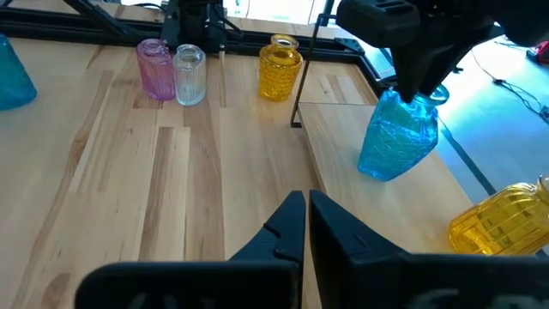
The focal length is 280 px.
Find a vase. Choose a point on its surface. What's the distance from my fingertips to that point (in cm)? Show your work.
Where the fingertips would meet: pixel (307, 202), depth ≈ 10.9 cm
Vase: pixel (396, 136), depth ≈ 29.5 cm
Forward = object depth - fingertip depth = 29.5 - 10.9 = 18.6 cm
Right of the fingertips ≈ 11.3 cm
Down from the fingertips ≈ -3.8 cm
Total distance = √(forward² + right² + down²) = √(18.6² + 11.3² + (-3.8)²) = 22.1 cm
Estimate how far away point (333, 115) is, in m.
0.431
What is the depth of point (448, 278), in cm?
3.5
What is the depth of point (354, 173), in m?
0.357
